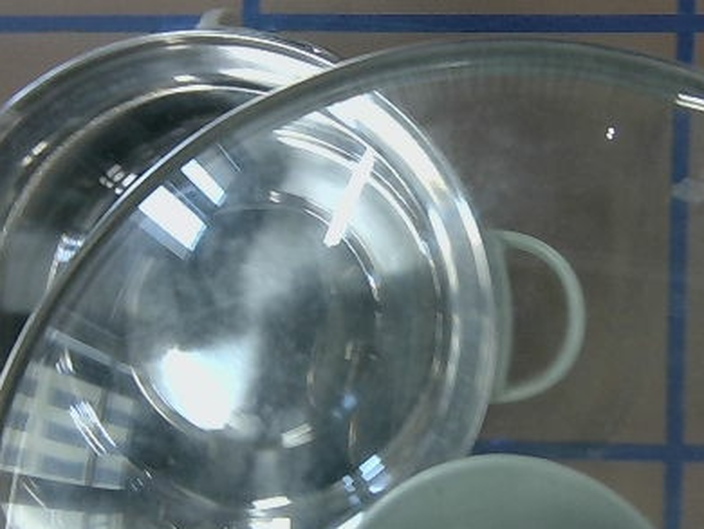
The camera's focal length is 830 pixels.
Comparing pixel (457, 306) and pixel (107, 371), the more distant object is pixel (457, 306).
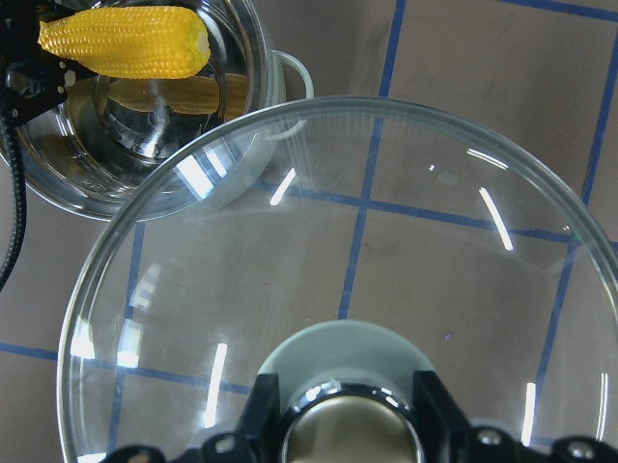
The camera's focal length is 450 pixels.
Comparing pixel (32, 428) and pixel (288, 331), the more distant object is pixel (32, 428).
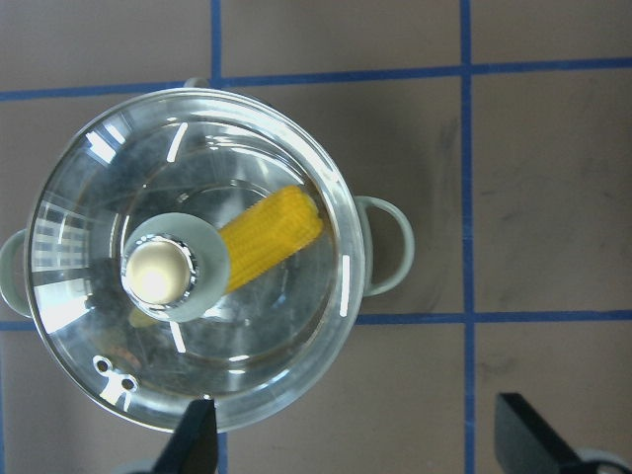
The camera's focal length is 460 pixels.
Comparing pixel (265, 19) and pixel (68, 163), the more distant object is pixel (265, 19).
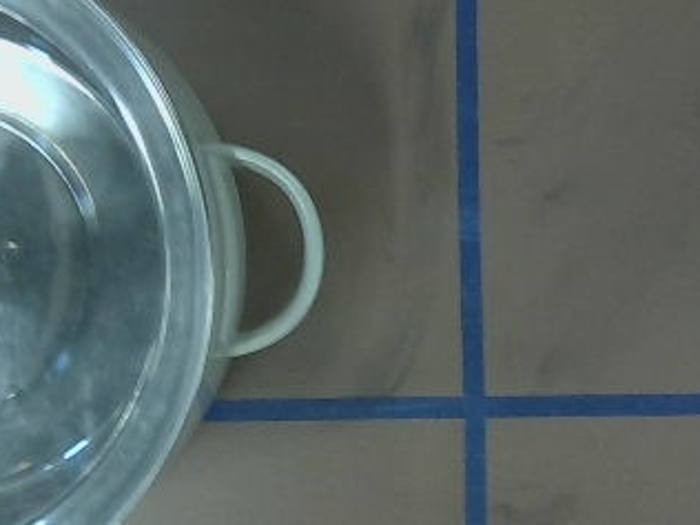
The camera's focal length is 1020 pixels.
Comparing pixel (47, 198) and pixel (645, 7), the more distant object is pixel (645, 7).
